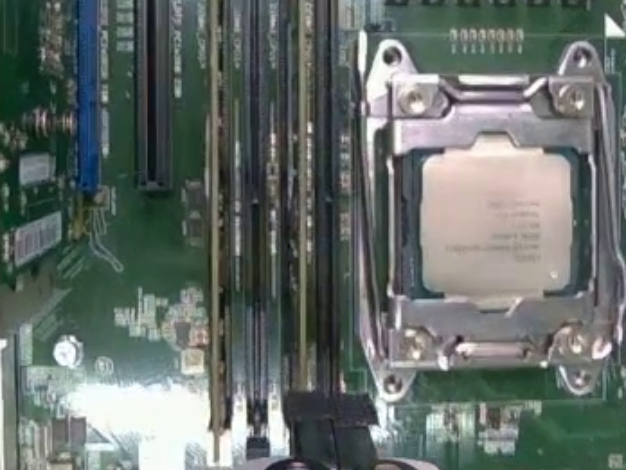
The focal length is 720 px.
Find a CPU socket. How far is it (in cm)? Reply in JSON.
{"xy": [488, 225], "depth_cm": 20.0}
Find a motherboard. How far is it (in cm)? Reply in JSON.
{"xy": [187, 67], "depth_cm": 20.2}
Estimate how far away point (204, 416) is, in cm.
20.5
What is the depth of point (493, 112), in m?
0.202
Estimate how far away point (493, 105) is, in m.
0.203
